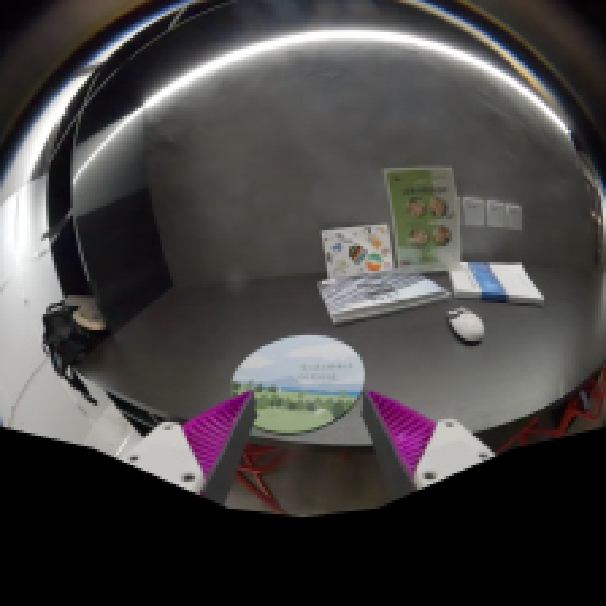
Along the camera's optical axis, how much farther is point (285,474) than the dark desk at (204,339), in meters?
0.528 meters
how far is the dark desk at (204,339) from the mouse at (466,325) in real life
(Unit: meters)
0.562 meters
Say which is more distant from the camera: the mouse at (466,325) or point (474,363).
the mouse at (466,325)
Tell me the distance between point (293,309) and point (290,307). (Unit: meters)
0.021 meters
Roughly how far is point (474,363) from point (285,474) in the actual scene, in meters?
1.203 meters
Give me the range from the camera to point (158,393). (Unit: meters)
0.360 meters
What is the distance between the camera and point (244,312), in meters?
0.622 meters
How far away from the viewer does point (258,323) sit, in meters?
0.555 meters
